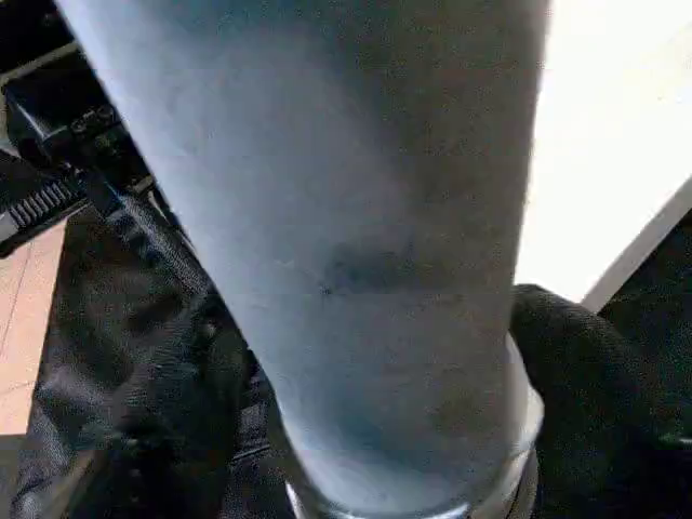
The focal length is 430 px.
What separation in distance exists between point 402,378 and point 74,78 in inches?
7.62

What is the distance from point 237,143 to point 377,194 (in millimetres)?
15

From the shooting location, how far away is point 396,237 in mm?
46

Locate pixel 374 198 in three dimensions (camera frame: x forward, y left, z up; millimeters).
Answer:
(44, -3, 7)

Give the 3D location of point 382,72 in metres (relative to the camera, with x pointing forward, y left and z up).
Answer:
(0.038, -0.003, 0.017)

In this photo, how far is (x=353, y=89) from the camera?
0.039m

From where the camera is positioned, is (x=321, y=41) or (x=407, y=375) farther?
(x=407, y=375)

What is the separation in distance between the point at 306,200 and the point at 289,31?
0.016 metres

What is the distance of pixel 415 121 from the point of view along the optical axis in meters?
0.041

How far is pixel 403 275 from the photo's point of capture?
4.9 cm

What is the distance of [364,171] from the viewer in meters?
0.042

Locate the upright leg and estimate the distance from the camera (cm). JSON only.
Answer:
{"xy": [357, 249], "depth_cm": 4.7}

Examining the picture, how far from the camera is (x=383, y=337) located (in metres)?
0.053

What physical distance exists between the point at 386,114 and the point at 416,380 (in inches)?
1.39

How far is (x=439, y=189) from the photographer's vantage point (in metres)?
0.044

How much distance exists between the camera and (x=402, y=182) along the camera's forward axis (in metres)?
0.043
